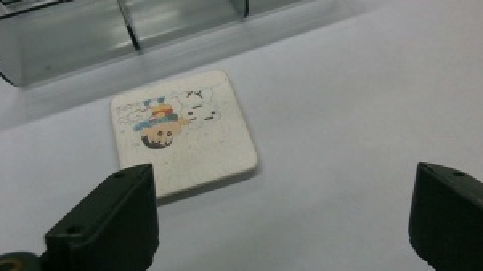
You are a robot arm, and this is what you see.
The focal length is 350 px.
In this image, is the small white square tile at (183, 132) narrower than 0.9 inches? No
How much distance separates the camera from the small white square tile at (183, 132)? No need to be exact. It's 6 inches away.
